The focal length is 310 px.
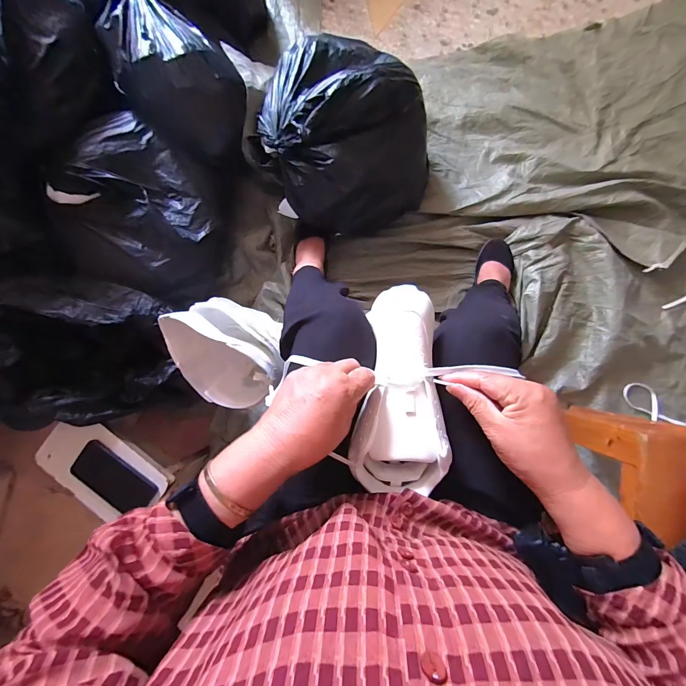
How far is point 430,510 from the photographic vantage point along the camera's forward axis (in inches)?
12.53

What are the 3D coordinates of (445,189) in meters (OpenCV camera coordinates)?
(0.257, -0.386, 0.793)

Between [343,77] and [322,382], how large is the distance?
62.7 cm

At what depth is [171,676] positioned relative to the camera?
193 mm

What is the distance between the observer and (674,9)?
0.861 meters

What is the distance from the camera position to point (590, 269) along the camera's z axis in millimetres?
813

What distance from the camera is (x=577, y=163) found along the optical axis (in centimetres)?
83.7

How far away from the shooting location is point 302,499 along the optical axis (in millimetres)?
380

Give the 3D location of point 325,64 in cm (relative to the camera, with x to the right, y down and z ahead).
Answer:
(-3.9, -60.0, 67.6)

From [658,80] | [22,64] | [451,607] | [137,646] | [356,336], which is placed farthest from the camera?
[658,80]

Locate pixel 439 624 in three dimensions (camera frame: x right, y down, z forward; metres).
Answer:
(0.055, 0.162, 0.180)

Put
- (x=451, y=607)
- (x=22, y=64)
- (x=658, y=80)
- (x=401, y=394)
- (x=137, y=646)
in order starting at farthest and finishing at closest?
(x=658, y=80) > (x=22, y=64) > (x=401, y=394) > (x=137, y=646) > (x=451, y=607)

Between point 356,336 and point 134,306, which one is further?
point 134,306

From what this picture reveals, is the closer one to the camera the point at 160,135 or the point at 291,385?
the point at 291,385

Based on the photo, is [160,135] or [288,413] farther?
[160,135]

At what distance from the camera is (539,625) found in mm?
184

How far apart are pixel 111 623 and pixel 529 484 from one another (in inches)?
13.40

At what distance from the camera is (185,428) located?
2.706 ft

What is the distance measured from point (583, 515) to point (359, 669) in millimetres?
213

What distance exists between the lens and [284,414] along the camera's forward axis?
292 millimetres

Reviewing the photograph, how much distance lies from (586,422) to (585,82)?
37.65 inches

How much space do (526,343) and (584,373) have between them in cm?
17.4

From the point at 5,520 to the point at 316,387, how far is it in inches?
44.99
